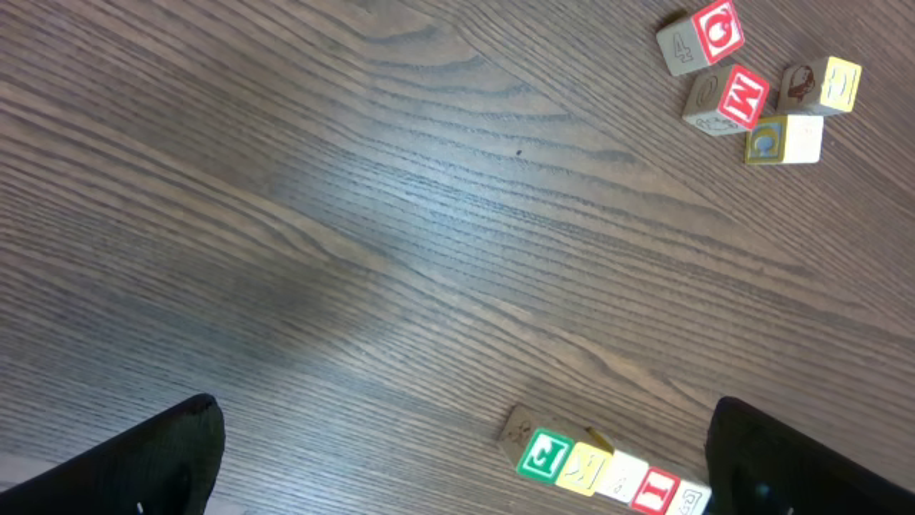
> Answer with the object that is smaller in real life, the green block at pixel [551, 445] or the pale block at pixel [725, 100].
green block
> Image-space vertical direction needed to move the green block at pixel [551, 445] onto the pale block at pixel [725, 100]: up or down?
up
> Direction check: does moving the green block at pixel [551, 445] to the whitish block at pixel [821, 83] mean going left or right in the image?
right
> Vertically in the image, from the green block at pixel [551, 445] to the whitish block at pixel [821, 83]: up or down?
up
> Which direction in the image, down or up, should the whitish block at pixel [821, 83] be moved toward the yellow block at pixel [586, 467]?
down
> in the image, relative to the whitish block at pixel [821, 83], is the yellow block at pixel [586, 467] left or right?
left
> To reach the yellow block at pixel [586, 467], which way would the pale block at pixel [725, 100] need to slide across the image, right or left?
left
